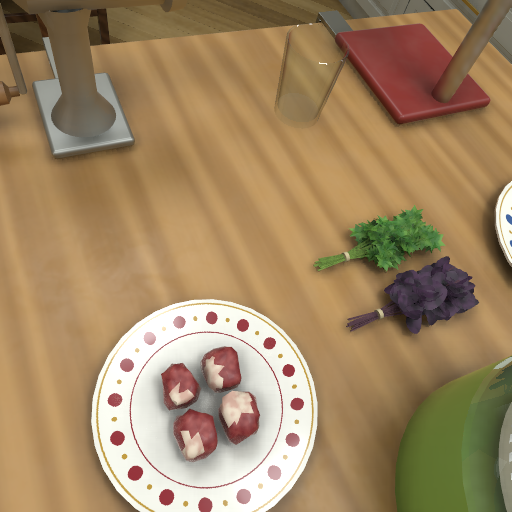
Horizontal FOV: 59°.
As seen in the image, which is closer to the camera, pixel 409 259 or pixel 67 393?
pixel 67 393

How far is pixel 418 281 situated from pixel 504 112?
0.38 metres

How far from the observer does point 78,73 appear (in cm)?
45.2

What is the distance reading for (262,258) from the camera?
1.552 feet

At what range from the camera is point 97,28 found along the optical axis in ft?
6.71

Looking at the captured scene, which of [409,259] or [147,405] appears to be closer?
[147,405]

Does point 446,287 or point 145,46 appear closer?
point 446,287

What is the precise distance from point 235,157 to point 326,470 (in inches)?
13.62

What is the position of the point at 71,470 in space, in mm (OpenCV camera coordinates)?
(-140, 163, 346)

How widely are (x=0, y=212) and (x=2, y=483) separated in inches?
9.76

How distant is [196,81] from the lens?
597mm

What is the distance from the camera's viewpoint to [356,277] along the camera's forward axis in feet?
1.58

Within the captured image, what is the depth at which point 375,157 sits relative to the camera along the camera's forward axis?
580 mm

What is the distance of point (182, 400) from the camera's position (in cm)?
35.9

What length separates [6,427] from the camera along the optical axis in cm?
35.3

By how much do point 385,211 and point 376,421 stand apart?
0.24m

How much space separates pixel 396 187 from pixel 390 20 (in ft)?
1.21

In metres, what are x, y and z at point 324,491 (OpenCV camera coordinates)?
(0.055, 0.190, 0.368)

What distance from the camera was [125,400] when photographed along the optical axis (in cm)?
37.1

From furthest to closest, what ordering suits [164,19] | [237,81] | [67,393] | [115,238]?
[164,19] > [237,81] > [115,238] > [67,393]

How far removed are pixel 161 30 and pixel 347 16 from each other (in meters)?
1.02

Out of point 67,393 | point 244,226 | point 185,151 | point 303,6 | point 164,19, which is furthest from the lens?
point 303,6

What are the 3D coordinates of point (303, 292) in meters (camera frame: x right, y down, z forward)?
(0.048, 0.037, 0.461)
